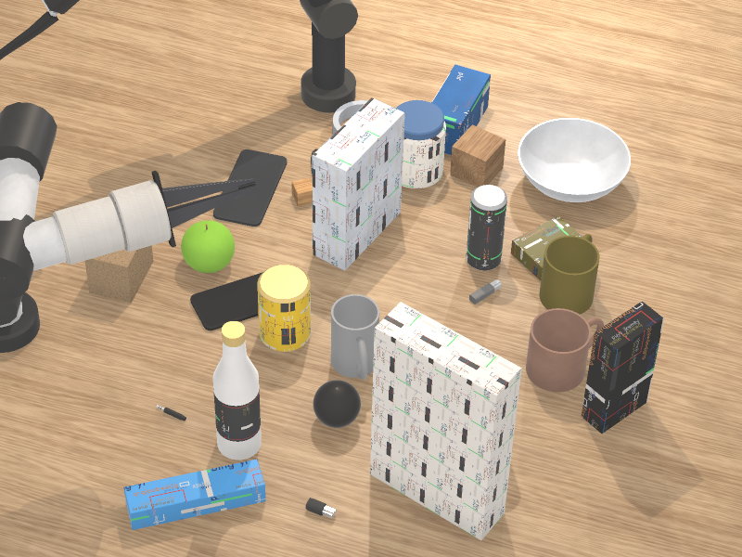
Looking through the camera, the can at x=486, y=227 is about 8.8 feet away.
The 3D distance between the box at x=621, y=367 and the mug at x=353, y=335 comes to 1.2 feet.
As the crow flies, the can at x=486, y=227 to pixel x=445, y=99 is 1.0 feet.
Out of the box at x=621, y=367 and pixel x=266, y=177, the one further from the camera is pixel x=266, y=177.
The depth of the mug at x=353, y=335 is 8.3 feet.
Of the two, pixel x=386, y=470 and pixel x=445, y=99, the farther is pixel x=445, y=99.
